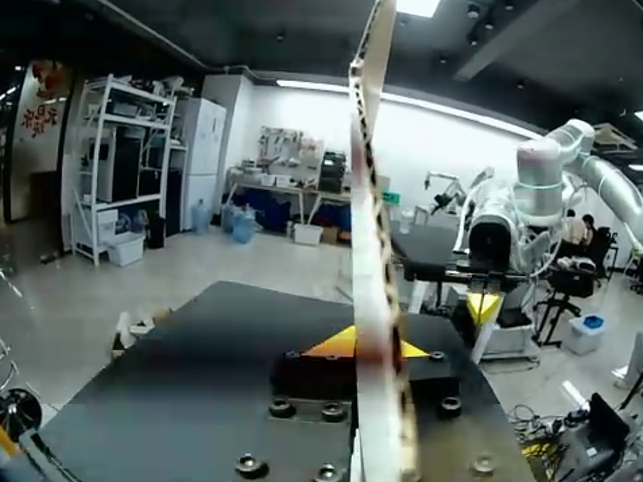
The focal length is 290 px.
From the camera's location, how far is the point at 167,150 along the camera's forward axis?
3.109 metres

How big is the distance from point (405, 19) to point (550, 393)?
4.208 m

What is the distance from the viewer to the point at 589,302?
2756 millimetres

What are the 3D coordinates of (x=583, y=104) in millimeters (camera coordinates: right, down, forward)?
(4597, -2455, 3014)

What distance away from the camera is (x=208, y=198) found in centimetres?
424.2

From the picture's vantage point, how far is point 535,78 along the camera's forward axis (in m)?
3.038

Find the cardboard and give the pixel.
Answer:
[375, 220]

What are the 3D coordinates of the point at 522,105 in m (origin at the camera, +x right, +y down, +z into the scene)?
(3.549, -2.456, 3.760)

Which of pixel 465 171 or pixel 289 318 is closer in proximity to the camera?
pixel 289 318

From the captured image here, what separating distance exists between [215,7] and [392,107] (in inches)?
136.02

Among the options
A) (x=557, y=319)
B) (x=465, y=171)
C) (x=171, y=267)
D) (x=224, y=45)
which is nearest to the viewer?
(x=557, y=319)

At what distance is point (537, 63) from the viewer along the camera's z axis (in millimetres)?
2611

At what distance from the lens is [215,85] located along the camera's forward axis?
4.324 metres

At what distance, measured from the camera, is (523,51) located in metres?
2.477

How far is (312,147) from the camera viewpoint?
191.03 inches

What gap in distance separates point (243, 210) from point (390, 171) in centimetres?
254.5

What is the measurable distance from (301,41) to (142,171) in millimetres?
3181

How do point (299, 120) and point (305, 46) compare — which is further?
point (299, 120)
